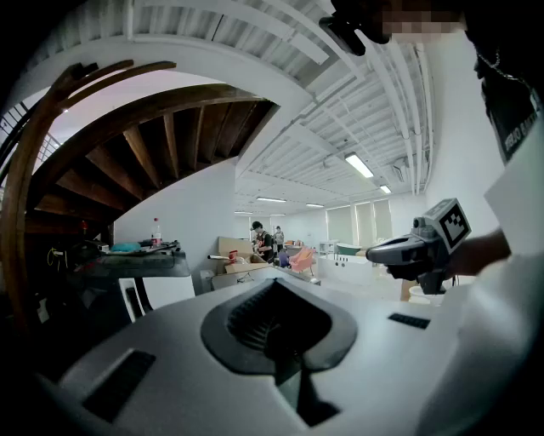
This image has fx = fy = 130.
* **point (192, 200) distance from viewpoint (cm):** 169
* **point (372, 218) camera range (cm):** 499
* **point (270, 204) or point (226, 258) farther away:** point (270, 204)
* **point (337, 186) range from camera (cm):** 407
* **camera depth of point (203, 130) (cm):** 110
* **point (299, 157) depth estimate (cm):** 243
